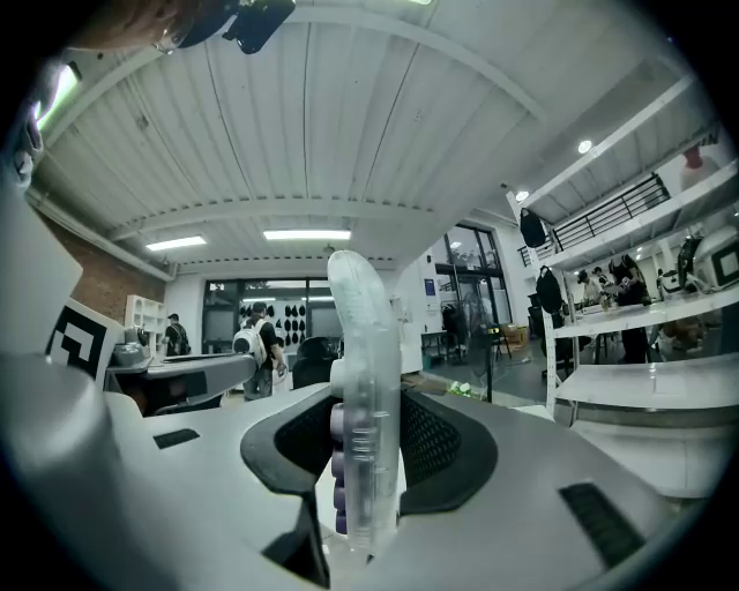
Estimate how far from the lens pixel (320, 199) is. [meters] A rough figure will do. Number only.
2.0
How far is it from pixel (439, 380) over to pixel (524, 336) (meters)? A rough figure will do. Number only.
3.8
What depth does the camera see pixel (439, 380) at (meters)? A rough figure will do. Number only.
2.7
Compute the depth of pixel (469, 371) in camera coordinates. [meters] A rough figure will do. Number only.
2.7
How much is the distance from pixel (234, 284) to pixel (352, 199) (meters)? A rough figure will do. Number only.
3.4
